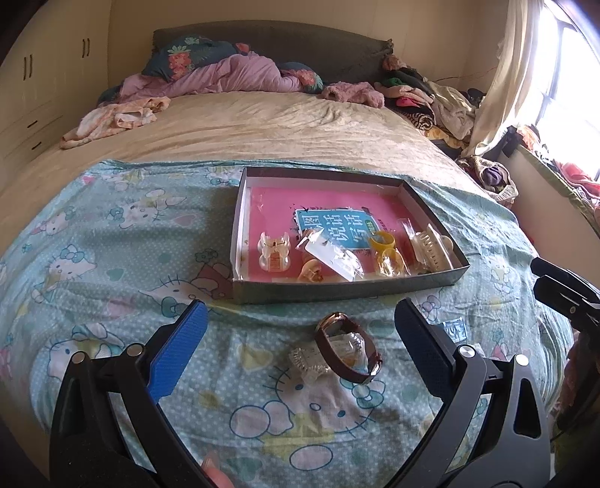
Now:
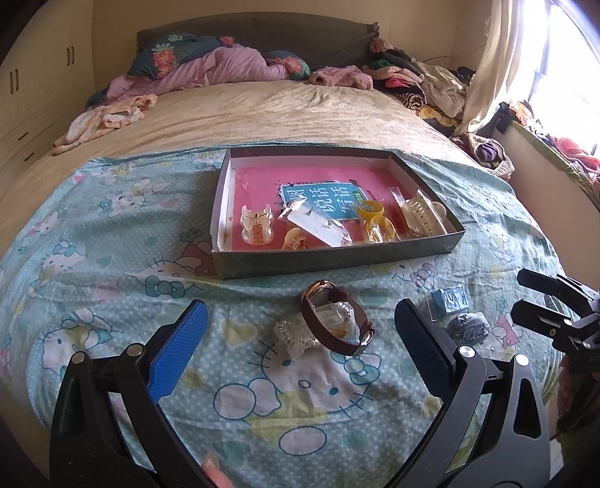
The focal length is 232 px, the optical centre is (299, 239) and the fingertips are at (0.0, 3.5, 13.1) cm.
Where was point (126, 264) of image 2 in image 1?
[139, 280]
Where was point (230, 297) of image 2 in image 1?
[248, 324]
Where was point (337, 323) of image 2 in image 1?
[348, 352]
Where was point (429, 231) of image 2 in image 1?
[435, 265]
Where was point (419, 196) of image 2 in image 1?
[428, 230]
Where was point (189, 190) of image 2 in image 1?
[204, 207]
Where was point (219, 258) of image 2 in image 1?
[239, 286]
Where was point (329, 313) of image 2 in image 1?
[341, 343]
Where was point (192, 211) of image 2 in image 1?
[208, 230]
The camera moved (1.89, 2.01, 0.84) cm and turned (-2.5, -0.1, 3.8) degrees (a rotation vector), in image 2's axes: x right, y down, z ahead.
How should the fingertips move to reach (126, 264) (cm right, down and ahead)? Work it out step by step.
Same point in image 1: (139, 280)
Lens distortion: too large to triangulate
Estimated depth ≈ 21.0 cm
Right of the camera ≈ -19.9 cm
Down from the camera ≈ 2.9 cm
From the fingertips = (right, down, depth) - fingertips = (-19.9, 2.9, 21.0) - (0.0, 3.5, 13.1) = (-19.9, -0.6, 7.9) cm
Would the fingertips close on that exact spot? no
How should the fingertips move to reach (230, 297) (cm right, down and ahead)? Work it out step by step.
Same point in image 1: (248, 324)
Lens distortion: small
Without the rotation = (248, 324) rotated by (2.5, 0.1, -3.8) degrees = (255, 316)
Parallax in x = 255 - 230 = 25 px
Pixels from centre = 255 - 299 = -44 px
Depth = (focal length * move right - pixels from centre * move ahead) / parallax = (232 * 1.89 - (-44) * 0.84) / 25 = (438.48 - (-36.96)) / 25 = 475.44 / 25 = 19.0 cm
Right of the camera ≈ -6.0 cm
Down from the camera ≈ 5.0 cm
From the fingertips = (right, down, depth) - fingertips = (-6.0, 5.0, 19.0) - (0.0, 3.5, 13.1) = (-6.0, 1.5, 5.9) cm
Would the fingertips close on that exact spot? no
